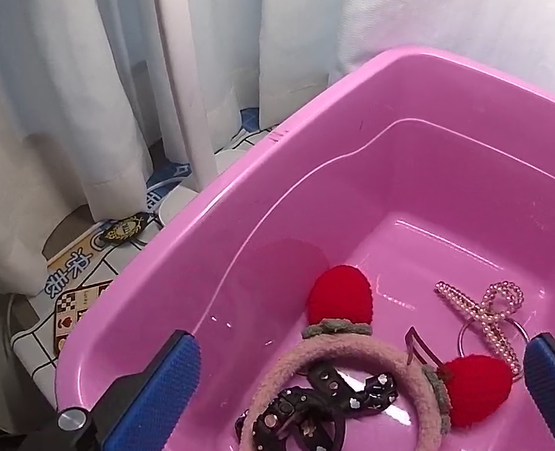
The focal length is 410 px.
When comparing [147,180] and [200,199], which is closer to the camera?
[200,199]

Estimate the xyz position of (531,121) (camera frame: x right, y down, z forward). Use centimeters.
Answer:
(19.1, -8.1, 26.6)

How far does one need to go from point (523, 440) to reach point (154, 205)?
428 millimetres

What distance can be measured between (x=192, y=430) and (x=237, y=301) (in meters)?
0.095

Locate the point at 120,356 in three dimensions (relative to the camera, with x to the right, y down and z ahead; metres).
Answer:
(-0.075, 0.060, 0.177)

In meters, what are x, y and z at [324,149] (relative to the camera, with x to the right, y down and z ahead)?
(0.031, -0.050, 0.270)

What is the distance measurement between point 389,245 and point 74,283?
334 millimetres

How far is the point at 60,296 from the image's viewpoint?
15.17 inches

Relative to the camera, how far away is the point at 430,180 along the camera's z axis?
0.364 m

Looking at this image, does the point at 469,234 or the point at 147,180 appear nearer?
the point at 469,234

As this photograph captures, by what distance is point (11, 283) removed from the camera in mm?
366

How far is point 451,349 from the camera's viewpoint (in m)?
0.319

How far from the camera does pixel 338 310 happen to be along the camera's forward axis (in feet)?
1.071

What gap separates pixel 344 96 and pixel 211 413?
0.773ft

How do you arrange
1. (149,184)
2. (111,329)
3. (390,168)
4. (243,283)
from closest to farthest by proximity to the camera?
(111,329), (243,283), (390,168), (149,184)

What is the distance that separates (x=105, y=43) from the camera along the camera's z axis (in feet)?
1.067

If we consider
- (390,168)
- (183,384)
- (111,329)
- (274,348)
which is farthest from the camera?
(390,168)

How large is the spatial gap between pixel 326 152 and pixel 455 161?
0.446 ft

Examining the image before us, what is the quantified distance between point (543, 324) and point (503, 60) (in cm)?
24.5

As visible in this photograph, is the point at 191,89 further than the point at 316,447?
Yes

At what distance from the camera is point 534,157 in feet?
0.919

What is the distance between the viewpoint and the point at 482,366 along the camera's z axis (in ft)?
0.899

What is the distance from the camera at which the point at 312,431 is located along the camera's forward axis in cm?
27.8
